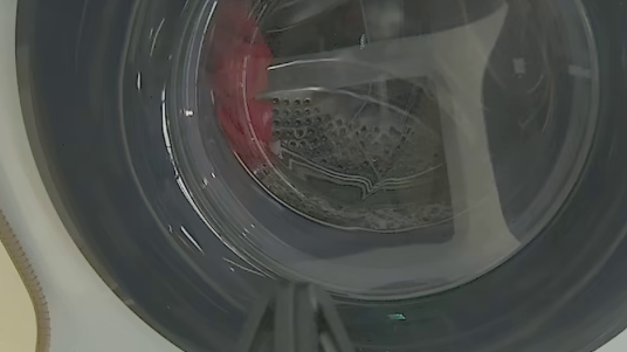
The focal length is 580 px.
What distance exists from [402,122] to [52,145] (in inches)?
10.06

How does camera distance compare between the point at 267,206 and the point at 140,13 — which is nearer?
the point at 140,13

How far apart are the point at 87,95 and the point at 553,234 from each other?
1.075 feet

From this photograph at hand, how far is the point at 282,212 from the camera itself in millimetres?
485

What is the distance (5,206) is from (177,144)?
15.9 cm

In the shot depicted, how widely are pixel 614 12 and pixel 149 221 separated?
1.082ft

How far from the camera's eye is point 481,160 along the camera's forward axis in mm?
431

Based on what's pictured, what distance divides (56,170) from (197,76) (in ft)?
0.392

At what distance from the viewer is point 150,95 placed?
0.391 meters

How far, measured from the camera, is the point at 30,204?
17.68 inches

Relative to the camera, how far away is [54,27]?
0.351 metres

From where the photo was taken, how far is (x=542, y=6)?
37.9cm

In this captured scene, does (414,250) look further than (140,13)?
Yes

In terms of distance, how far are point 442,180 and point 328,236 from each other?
0.102 metres

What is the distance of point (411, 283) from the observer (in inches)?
17.83

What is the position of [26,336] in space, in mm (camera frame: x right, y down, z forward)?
(-239, 135, 467)

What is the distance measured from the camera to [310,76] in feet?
1.483

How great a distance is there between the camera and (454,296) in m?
0.431

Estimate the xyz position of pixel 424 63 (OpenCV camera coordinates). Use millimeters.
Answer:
(79, -79, 423)

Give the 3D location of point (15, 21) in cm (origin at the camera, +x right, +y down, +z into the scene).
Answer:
(-18.4, -9.6, 35.2)
